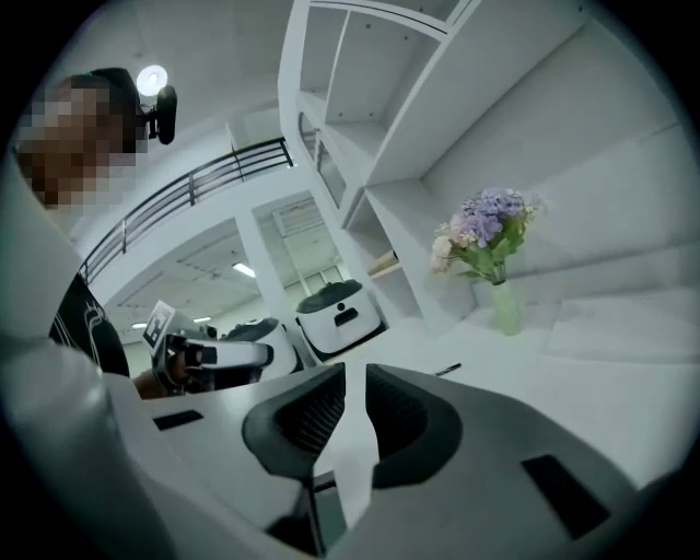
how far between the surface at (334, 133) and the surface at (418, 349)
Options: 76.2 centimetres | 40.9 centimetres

76.2 centimetres

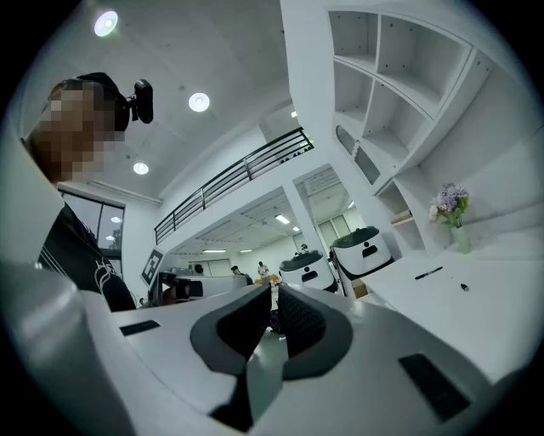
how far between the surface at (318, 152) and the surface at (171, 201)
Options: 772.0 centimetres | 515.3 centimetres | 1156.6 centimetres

515.3 centimetres

